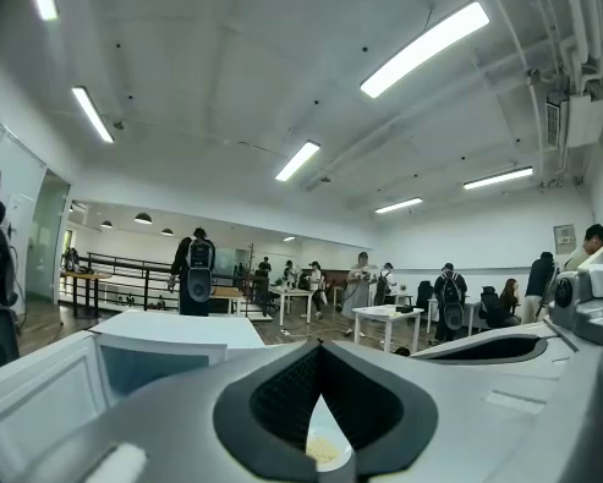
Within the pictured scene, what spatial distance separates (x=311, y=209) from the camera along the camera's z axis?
4.926m

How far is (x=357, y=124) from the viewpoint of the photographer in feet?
8.622

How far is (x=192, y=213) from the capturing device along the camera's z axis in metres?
3.609

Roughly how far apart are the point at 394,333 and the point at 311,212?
142.25 inches

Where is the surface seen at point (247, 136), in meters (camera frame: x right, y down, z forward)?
(-1.053, -2.012, 3.257)

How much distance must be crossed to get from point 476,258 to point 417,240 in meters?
1.685

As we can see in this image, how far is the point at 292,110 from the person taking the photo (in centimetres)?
259.7

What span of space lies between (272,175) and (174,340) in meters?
4.533

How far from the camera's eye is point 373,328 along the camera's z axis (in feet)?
12.577

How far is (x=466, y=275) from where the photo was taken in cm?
337.7

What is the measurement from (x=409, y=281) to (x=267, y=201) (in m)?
4.512

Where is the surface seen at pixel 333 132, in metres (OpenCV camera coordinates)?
(0.520, -1.898, 2.921)

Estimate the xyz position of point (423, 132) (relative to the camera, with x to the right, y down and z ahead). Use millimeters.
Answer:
(1938, -1807, 2382)

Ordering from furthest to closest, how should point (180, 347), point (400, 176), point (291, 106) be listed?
point (400, 176)
point (291, 106)
point (180, 347)

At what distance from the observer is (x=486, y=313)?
7.917ft

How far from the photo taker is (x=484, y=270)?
3017 millimetres

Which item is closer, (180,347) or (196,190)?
(180,347)

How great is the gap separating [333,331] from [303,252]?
117.88 inches

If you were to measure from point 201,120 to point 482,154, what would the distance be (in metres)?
5.114

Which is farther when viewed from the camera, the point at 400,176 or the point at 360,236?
the point at 360,236

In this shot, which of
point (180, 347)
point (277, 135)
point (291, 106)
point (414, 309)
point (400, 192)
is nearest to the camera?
point (180, 347)

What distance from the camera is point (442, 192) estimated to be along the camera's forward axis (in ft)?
12.439

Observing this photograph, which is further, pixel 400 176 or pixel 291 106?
pixel 400 176
